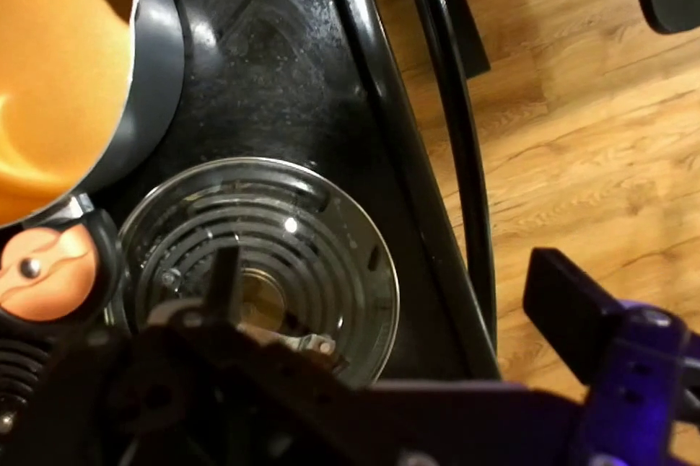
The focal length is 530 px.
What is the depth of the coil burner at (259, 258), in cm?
42.6
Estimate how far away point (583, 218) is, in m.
1.342
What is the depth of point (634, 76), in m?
1.275
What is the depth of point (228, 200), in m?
0.419
